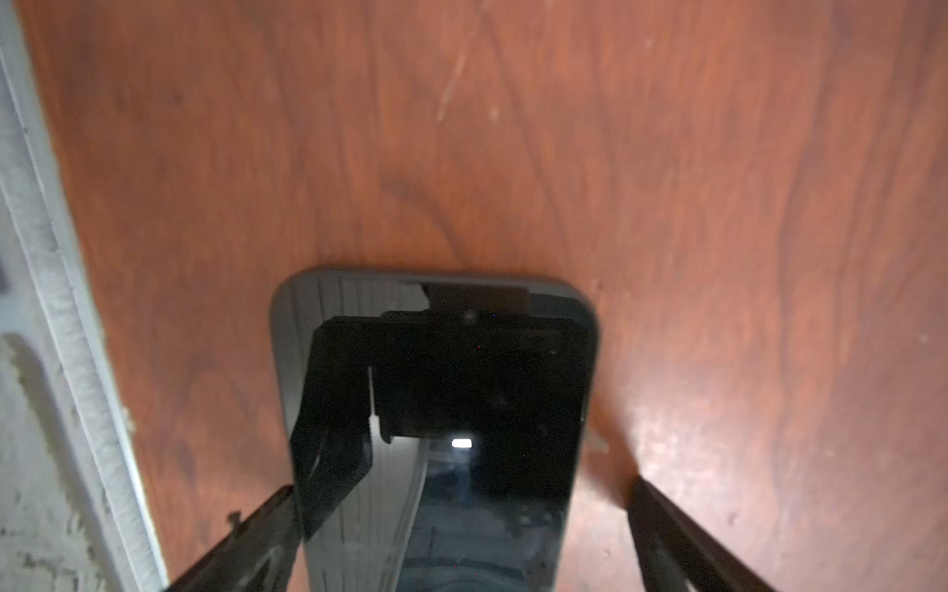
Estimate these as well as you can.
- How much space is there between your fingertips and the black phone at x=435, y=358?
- About 42 millimetres.
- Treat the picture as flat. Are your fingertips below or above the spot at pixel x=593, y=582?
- Above.
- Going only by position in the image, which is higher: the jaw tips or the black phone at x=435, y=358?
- The black phone at x=435, y=358.
